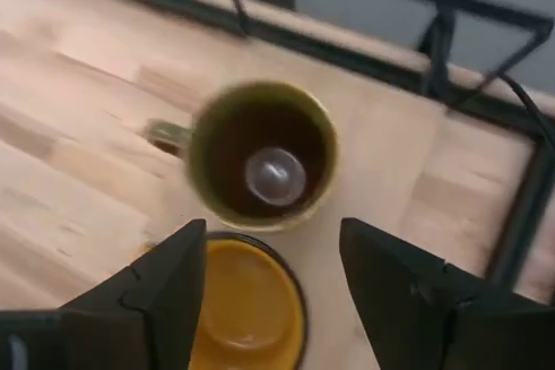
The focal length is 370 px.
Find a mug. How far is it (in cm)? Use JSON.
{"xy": [256, 148], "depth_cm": 33.6}
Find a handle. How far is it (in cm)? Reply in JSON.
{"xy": [167, 136], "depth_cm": 40.7}
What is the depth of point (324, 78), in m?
0.345
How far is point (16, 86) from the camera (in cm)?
46.9
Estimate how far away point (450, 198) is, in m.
0.350
